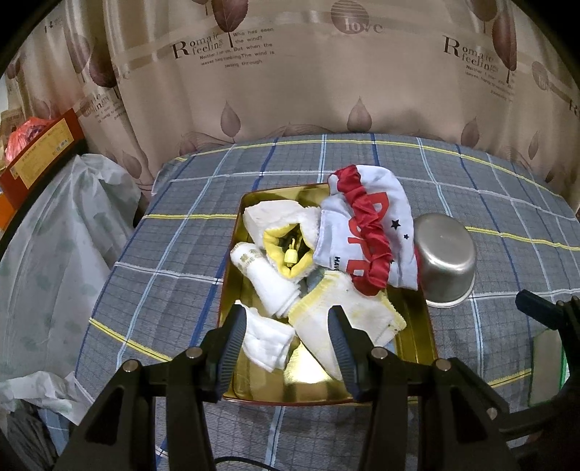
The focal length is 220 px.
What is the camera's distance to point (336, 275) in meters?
0.163

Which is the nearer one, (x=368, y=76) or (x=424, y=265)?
(x=424, y=265)

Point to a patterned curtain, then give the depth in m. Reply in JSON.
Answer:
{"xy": [290, 73], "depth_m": 0.325}

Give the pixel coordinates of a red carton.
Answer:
(39, 152)

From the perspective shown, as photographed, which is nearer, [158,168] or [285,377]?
[285,377]

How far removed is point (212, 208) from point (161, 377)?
30.8 cm

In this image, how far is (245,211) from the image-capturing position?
0.251 metres

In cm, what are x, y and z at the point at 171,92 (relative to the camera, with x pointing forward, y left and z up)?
(36.2, 26.0, 35.4)

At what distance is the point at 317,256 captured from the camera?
16.9cm

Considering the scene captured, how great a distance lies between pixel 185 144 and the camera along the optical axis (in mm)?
493

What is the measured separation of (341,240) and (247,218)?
0.386 ft

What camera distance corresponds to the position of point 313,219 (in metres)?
0.192

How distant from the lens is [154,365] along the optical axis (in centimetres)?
7.0

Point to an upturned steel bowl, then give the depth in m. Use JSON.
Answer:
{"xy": [446, 261], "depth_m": 0.184}

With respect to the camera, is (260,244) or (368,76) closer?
(260,244)

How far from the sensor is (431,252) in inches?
7.62

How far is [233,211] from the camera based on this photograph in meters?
0.329

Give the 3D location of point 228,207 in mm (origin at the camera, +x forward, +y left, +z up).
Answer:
(338, 91, 65)

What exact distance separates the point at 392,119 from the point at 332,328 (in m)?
0.444

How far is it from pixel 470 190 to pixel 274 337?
0.414m

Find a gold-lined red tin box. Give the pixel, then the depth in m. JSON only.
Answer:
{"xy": [319, 395], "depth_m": 0.165}

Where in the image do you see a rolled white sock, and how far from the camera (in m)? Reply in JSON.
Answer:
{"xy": [268, 279], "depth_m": 0.196}
